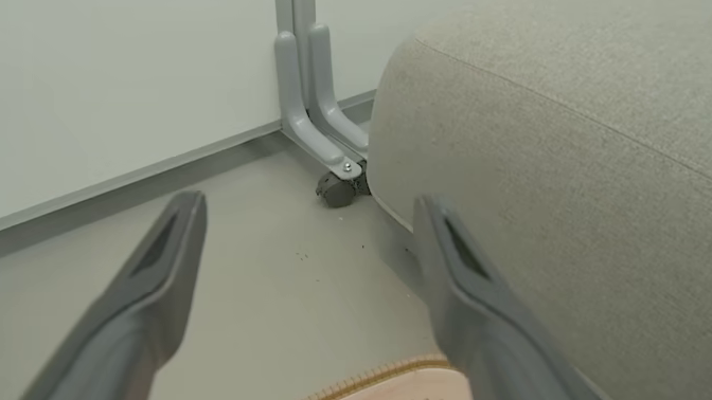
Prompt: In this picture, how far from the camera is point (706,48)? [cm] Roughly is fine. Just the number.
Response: 47

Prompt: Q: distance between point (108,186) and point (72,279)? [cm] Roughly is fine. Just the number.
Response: 15

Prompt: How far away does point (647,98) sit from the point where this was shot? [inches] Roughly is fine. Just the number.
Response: 17

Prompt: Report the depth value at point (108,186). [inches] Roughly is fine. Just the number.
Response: 30

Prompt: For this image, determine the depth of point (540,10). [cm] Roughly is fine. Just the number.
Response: 55

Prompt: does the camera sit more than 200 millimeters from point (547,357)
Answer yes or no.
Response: no

